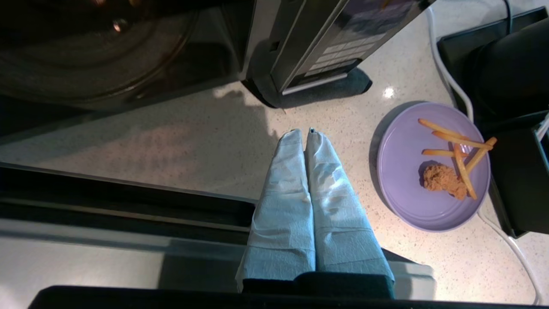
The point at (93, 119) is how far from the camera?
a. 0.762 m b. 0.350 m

b

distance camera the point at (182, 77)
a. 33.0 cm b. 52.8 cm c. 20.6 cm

a

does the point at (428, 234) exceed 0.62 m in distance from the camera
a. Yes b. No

b

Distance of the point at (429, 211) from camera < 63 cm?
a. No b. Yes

b

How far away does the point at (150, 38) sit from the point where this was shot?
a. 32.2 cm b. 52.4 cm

a

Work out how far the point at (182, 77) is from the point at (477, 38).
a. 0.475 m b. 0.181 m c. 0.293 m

a

